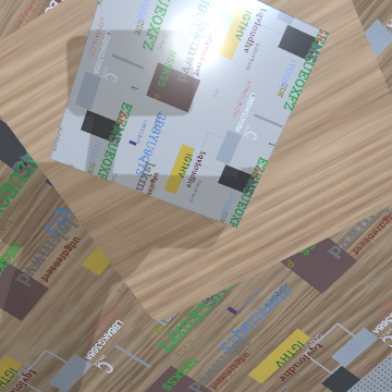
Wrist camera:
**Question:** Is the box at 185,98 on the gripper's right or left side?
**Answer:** left

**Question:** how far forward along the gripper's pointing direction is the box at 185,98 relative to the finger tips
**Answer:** approximately 24.9 centimetres

